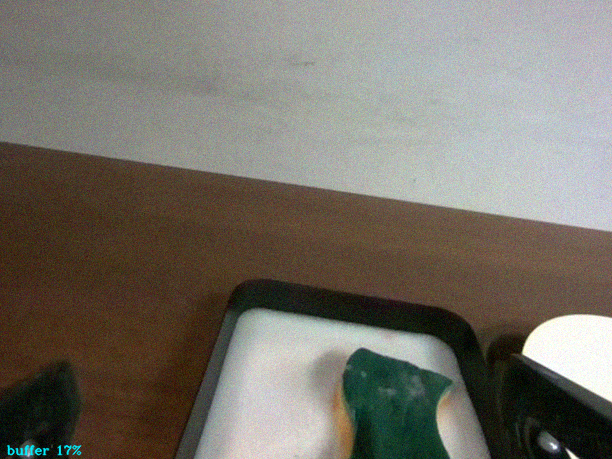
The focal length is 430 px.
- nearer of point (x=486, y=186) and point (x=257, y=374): Point (x=257, y=374)
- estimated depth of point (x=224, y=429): 25.9 cm
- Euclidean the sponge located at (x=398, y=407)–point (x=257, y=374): 9.8 cm
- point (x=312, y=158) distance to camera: 61.8 cm
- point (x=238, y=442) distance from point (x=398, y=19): 50.0 cm
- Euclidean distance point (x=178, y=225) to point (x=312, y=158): 22.8 cm
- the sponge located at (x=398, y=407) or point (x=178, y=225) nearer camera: The sponge located at (x=398, y=407)
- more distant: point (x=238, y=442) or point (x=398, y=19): Point (x=398, y=19)
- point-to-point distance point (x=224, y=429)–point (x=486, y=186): 51.1 cm
